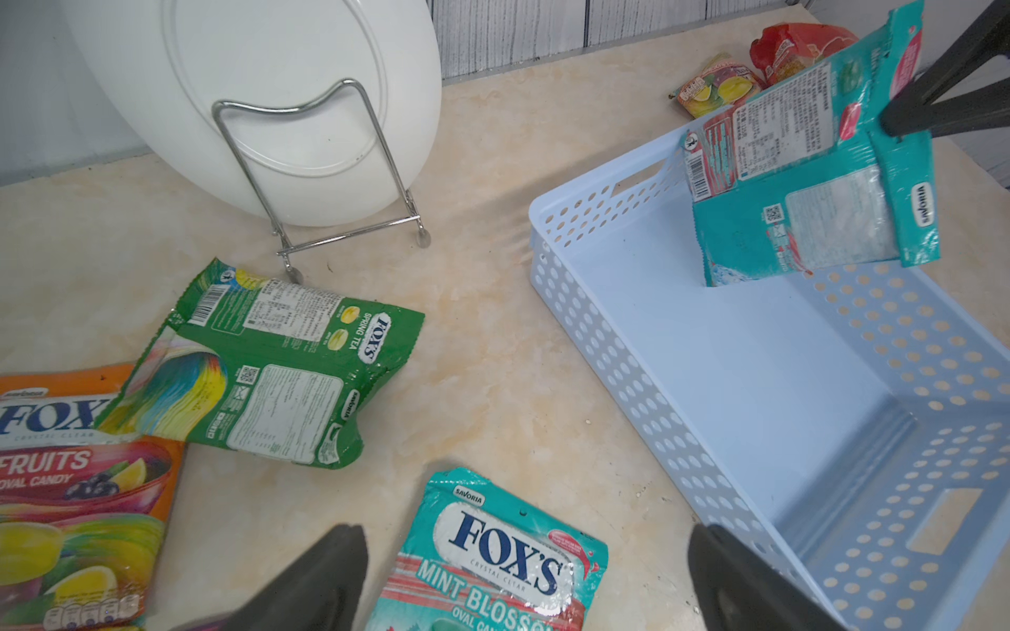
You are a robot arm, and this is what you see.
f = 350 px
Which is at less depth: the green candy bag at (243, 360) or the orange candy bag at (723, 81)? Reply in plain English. Depth-wise, of the green candy bag at (243, 360) and the orange candy bag at (723, 81), the nearer is the green candy bag.
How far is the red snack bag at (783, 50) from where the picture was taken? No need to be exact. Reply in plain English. In camera coordinates, the red snack bag at (783, 50) has a depth of 42 centimetres.
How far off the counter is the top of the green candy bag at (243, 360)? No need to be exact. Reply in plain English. The top of the green candy bag at (243, 360) is 3 centimetres above the counter.
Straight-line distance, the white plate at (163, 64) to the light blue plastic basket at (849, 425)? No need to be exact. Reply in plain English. As the crow flies, the white plate at (163, 64) to the light blue plastic basket at (849, 425) is 54 centimetres.
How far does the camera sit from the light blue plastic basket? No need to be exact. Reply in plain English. The camera's distance to the light blue plastic basket comes out to 31 centimetres.
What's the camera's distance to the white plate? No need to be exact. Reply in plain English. The white plate appears at a camera distance of 19 centimetres.
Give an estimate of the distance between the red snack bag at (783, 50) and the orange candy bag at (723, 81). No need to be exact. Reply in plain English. Taking depth into account, the red snack bag at (783, 50) and the orange candy bag at (723, 81) are 7 centimetres apart.
